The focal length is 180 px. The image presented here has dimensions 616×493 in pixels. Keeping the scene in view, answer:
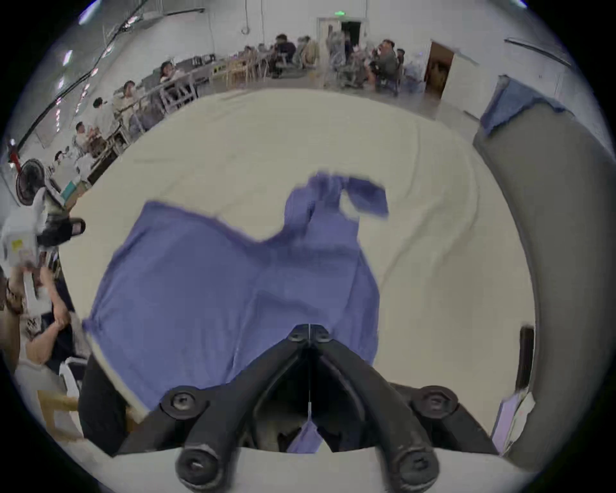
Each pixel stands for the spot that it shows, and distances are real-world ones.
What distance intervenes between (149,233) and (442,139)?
3.646 ft

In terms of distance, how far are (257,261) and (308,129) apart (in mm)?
478

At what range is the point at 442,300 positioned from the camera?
25.2cm

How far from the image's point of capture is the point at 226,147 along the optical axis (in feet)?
1.57

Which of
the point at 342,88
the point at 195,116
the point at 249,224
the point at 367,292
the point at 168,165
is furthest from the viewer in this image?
the point at 342,88

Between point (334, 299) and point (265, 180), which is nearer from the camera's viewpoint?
point (334, 299)

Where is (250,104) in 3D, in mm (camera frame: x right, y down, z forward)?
(-287, -705, 699)

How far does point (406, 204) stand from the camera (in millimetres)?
357

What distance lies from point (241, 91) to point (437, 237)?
4.479 feet

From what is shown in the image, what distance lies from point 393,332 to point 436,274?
13.9 centimetres

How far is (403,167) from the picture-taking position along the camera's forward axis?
43.1cm

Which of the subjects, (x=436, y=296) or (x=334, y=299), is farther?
(x=436, y=296)

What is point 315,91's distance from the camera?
2.719 feet

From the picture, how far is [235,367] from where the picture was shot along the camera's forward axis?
0.666ft

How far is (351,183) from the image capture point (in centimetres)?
38.4

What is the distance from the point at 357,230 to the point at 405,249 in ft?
0.32

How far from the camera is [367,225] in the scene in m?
0.33

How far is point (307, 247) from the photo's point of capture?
0.23m

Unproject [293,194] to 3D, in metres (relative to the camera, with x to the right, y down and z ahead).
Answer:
(-0.029, -0.107, 0.364)

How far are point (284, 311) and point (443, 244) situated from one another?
1.088ft

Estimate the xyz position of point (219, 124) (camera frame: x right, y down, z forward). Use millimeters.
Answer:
(-366, -507, 589)

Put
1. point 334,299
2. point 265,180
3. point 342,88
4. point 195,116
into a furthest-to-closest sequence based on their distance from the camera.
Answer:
point 342,88
point 195,116
point 265,180
point 334,299
